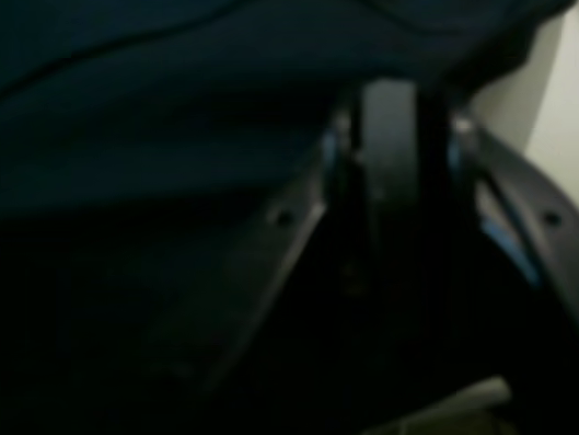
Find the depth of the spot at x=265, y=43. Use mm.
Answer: It's 197 mm away.
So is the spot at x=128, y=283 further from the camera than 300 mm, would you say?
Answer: no
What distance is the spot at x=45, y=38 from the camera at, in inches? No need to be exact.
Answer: Approximately 8 in.
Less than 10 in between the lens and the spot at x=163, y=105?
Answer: yes
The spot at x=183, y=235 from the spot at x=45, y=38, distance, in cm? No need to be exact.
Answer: My estimate is 8 cm.
